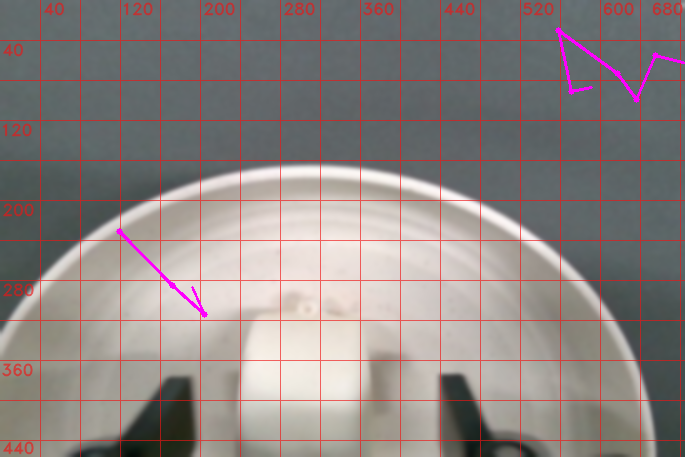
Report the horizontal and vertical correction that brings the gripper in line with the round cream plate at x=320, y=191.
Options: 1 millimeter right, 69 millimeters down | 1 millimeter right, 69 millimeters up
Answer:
1 millimeter right, 69 millimeters up
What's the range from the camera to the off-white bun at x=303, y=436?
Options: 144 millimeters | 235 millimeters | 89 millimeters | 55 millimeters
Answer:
144 millimeters
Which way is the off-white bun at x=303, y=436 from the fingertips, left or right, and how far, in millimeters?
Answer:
2 millimeters left
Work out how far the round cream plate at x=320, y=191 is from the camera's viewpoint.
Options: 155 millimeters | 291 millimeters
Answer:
155 millimeters
